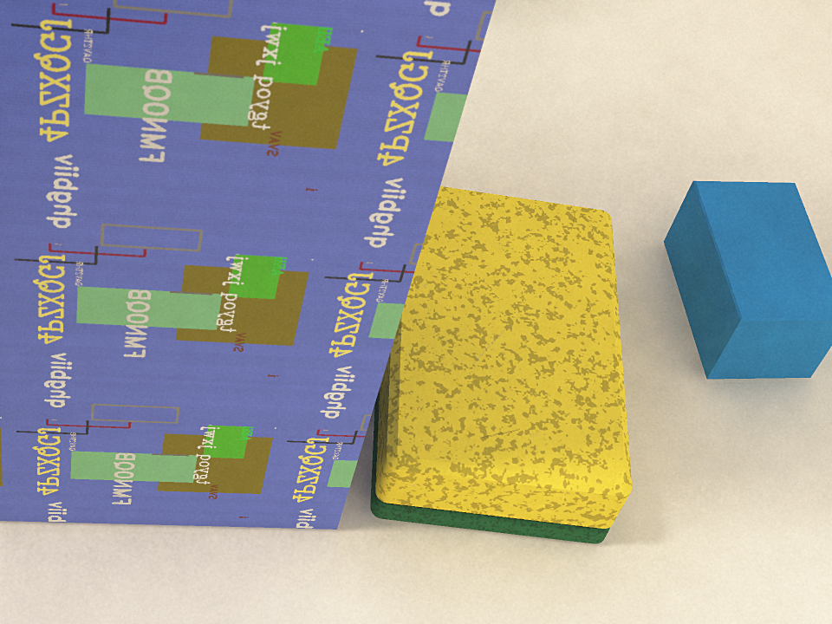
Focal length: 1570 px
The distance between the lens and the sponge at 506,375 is 0.359 metres.
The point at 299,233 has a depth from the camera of 0.271 metres.
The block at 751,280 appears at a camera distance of 0.390 metres.
